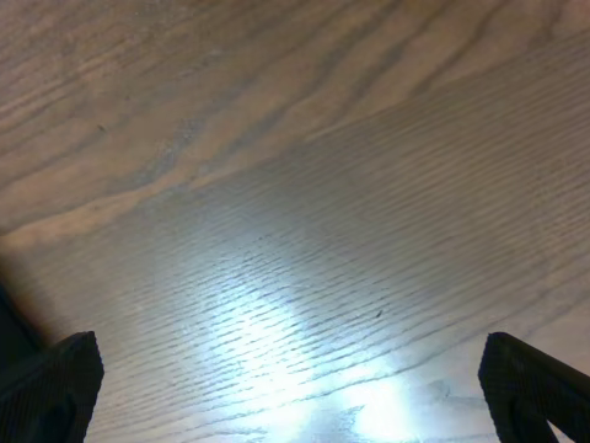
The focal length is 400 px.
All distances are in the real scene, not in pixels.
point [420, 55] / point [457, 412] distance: 23.3 centimetres
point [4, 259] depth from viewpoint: 25.6 centimetres
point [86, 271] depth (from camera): 25.7 centimetres
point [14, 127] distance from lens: 23.4 centimetres
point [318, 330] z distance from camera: 26.2 centimetres
